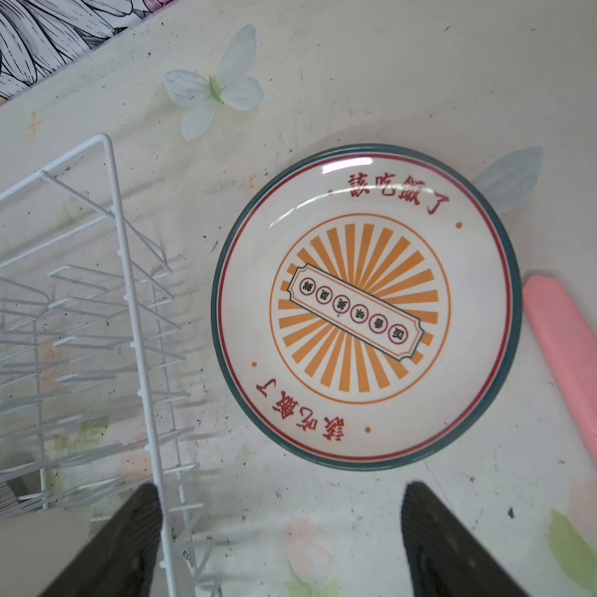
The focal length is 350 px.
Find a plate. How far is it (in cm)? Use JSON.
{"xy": [366, 295], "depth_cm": 24.3}
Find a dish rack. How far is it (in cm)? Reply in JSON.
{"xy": [56, 408], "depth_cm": 35.5}
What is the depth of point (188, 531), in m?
0.281
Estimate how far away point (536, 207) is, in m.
0.230
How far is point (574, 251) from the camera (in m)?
0.219
